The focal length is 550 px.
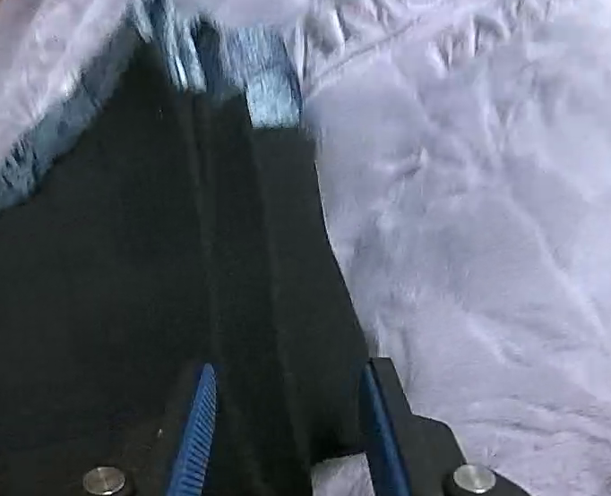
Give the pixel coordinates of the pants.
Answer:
(135,290)

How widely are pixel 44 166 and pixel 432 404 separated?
200 millimetres

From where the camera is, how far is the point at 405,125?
190 mm

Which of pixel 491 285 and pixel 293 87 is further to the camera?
pixel 293 87

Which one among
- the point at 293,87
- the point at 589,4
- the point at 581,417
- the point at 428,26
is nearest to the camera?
the point at 581,417

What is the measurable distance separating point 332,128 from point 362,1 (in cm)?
5.4

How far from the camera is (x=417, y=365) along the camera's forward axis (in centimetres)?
16.2

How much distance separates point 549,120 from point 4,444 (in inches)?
11.45

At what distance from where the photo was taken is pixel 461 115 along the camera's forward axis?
6.91 inches

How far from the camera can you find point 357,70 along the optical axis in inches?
8.05

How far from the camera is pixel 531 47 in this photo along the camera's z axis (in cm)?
16.3

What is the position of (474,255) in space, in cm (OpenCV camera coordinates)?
(5.1, 0.2, 16.0)

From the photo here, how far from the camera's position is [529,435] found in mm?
136

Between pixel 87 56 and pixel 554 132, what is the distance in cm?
25.9

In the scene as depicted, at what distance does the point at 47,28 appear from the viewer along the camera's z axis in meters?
0.338

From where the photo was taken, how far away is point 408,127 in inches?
7.44

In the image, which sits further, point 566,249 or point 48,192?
point 48,192

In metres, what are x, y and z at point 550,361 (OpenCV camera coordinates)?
(0.067, 0.031, 0.138)
